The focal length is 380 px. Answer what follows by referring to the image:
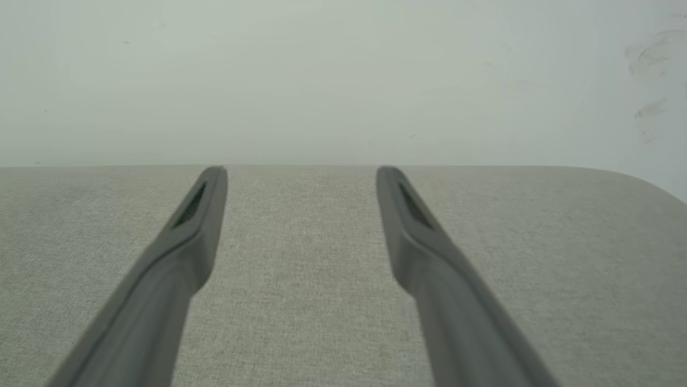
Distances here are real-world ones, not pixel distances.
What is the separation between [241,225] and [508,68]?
483 millimetres

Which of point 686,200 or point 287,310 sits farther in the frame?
point 686,200

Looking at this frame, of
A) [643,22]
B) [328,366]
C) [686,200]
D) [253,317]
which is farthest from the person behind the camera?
[686,200]

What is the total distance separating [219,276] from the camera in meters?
0.31

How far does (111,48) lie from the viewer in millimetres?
596

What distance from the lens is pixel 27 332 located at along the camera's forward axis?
0.837 feet

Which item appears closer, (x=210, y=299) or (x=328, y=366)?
(x=328, y=366)

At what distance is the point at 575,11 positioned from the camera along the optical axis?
1.839 feet

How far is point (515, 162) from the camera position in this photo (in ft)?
2.23

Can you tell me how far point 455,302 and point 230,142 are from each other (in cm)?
65.5

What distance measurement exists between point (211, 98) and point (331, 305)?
1.588 ft

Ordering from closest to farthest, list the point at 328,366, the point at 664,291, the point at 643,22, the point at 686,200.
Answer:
the point at 328,366, the point at 664,291, the point at 643,22, the point at 686,200

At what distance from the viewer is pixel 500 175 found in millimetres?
482

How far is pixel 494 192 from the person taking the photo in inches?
17.19

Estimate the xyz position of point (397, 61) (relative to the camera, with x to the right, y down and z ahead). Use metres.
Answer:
(0.086, -0.210, 0.599)

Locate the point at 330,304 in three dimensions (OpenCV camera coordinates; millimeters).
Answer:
(-10, 81, 287)

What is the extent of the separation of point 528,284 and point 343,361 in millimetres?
159

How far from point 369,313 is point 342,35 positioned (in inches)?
17.68

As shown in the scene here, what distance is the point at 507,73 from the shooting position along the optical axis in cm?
60.6

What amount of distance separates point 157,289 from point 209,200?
2.7cm

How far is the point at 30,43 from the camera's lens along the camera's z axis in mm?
592

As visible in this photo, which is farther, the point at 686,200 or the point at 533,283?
the point at 686,200

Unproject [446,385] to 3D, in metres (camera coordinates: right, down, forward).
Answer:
(0.017, 0.033, 0.070)
